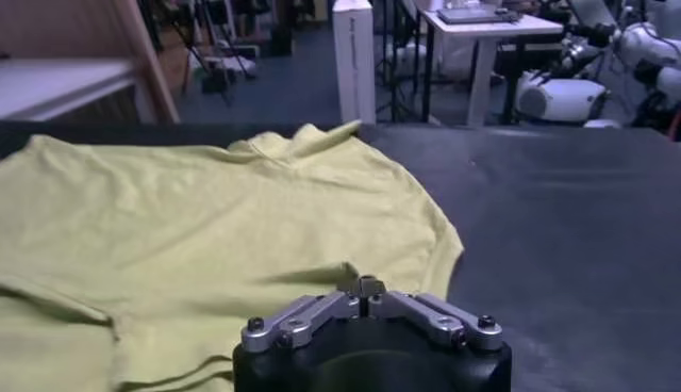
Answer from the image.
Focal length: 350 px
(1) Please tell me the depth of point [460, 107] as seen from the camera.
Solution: 109.2 in
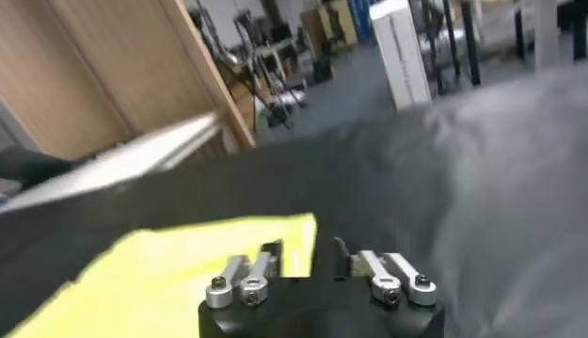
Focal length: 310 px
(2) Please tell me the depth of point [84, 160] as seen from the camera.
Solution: 58.9 in
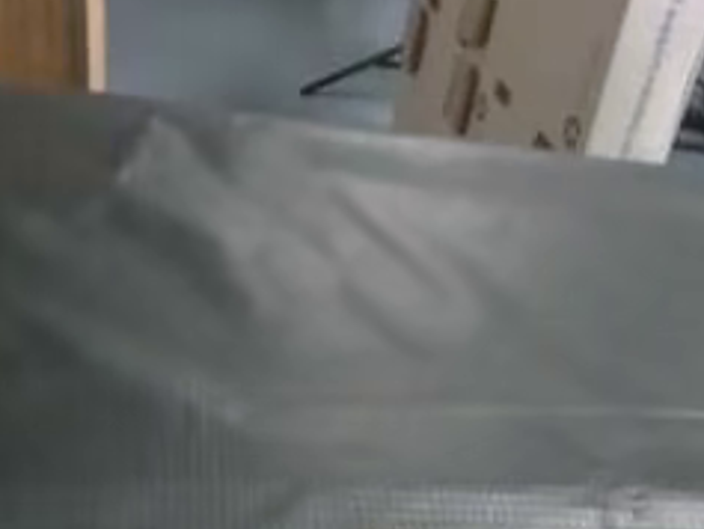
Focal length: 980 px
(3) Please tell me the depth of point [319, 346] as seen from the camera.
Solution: 11.6 in
